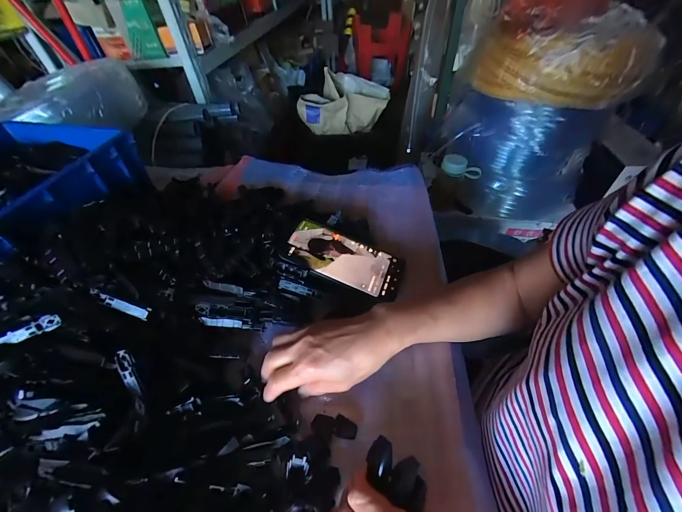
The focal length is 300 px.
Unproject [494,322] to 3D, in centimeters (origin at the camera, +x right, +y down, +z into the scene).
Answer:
(16.8, 7.2, 32.4)

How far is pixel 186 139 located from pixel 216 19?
422mm

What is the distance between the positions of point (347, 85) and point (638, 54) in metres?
0.84

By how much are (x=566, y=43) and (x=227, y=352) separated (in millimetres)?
790

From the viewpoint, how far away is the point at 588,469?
0.17 meters

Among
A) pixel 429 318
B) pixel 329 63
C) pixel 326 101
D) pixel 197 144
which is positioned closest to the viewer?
pixel 429 318

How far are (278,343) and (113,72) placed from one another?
2.500 feet

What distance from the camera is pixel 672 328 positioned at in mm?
155

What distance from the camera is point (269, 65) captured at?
1323 mm

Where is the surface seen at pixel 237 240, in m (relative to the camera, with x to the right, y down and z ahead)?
(-0.135, -0.020, 0.386)

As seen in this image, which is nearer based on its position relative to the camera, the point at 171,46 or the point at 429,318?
the point at 429,318

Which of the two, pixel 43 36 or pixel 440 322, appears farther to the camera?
pixel 43 36

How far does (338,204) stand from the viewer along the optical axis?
0.52 meters

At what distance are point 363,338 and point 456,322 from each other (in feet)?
0.35

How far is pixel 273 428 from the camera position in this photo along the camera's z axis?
28.6cm

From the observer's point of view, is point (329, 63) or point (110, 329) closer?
point (110, 329)

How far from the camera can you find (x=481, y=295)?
31.9cm

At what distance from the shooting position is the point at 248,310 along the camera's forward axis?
359mm

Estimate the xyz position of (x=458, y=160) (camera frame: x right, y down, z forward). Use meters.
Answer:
(0.307, -0.250, 0.775)

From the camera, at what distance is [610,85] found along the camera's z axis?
59.4 cm

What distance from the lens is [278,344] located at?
305mm

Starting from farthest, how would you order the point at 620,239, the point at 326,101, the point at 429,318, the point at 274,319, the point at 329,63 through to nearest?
the point at 329,63
the point at 326,101
the point at 274,319
the point at 429,318
the point at 620,239

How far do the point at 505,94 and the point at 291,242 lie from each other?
633 mm
